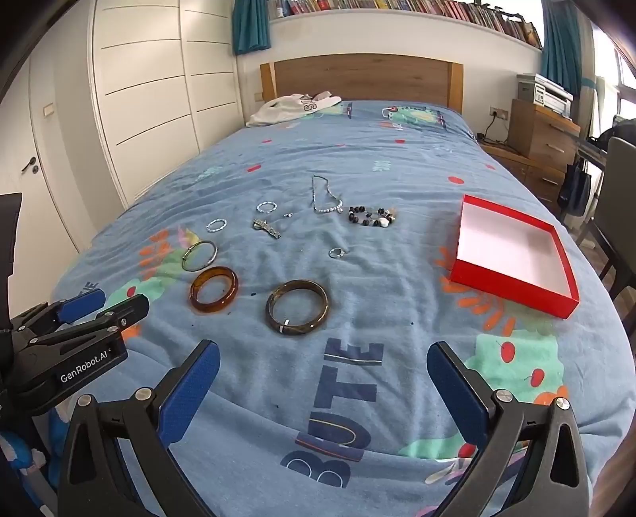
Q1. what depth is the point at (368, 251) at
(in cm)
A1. 33.7

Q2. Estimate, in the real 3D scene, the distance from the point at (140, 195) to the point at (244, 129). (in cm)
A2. 76.5

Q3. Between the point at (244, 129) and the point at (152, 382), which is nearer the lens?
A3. point at (152, 382)

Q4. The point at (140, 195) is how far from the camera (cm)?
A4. 101.3

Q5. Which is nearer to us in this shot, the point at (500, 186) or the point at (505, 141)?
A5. point at (500, 186)

